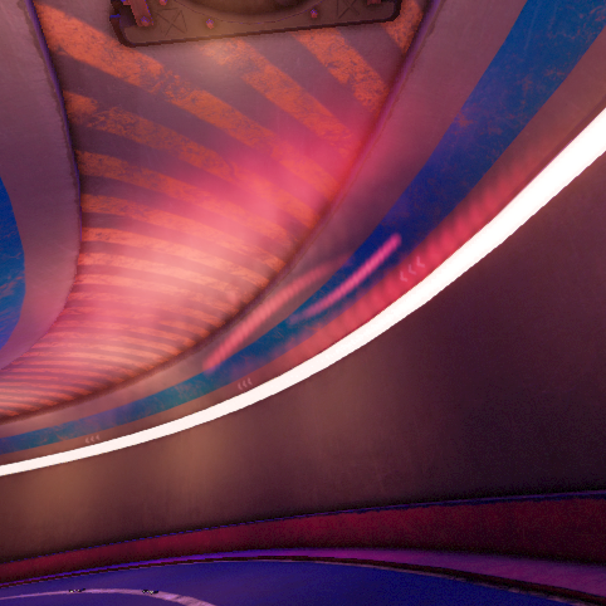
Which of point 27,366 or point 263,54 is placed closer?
point 263,54

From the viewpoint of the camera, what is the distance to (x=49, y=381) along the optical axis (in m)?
28.5

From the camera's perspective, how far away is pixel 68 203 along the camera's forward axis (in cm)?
1174

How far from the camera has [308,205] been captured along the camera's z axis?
581 inches

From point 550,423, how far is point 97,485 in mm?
32885

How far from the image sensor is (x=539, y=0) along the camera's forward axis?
7.66m

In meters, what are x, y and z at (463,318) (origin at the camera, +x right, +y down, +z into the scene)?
(5.09, 0.49, 12.60)

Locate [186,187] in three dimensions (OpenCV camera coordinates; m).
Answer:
(-3.85, -3.84, 13.44)

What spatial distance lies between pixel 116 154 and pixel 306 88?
566 cm

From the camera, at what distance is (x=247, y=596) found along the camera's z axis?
39.4 feet

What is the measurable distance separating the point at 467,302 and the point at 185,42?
401 inches

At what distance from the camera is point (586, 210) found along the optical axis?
865 cm

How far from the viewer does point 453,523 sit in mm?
12128

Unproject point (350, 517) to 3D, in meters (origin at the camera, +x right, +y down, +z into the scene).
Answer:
(1.97, 8.80, 16.70)

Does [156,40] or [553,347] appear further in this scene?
[553,347]

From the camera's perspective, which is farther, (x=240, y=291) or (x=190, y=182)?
(x=240, y=291)

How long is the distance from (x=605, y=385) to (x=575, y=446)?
68.7 inches

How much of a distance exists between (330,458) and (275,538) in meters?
5.43

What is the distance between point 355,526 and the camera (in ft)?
53.7

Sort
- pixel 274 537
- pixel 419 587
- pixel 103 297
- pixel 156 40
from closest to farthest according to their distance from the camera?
pixel 156 40, pixel 419 587, pixel 103 297, pixel 274 537

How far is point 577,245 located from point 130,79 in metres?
11.2

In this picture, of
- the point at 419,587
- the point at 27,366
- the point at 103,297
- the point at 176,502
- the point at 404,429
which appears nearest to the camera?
the point at 419,587

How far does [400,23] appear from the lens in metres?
9.09
